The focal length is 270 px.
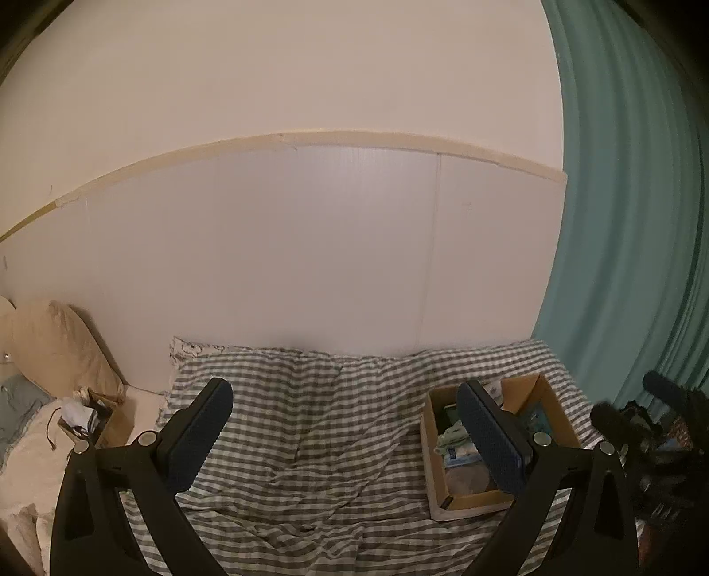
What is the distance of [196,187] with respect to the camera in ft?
1.35

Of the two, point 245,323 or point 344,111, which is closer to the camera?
point 344,111

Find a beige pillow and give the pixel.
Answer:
(48, 346)

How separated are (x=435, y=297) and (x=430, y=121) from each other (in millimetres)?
314

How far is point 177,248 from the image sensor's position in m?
0.47

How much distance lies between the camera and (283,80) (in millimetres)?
328

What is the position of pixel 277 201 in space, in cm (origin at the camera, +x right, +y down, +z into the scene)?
(-11.5, -16.7, 42.5)

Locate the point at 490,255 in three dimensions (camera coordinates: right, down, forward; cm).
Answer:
(26.4, -8.5, 44.6)

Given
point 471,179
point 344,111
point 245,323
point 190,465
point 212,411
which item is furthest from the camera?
point 245,323

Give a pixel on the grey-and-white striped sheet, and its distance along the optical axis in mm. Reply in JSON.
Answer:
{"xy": [310, 442], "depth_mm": 386}

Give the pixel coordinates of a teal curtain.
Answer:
(629,221)

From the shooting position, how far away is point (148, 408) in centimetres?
54.2

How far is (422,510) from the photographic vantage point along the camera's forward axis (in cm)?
27.1

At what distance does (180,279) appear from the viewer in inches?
19.48

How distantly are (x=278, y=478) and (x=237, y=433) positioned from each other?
101 millimetres

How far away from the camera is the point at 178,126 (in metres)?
0.35

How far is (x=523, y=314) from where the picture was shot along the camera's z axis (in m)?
0.49

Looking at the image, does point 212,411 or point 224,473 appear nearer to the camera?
point 212,411

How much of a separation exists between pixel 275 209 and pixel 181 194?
0.645 feet

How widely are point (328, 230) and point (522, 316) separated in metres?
0.44
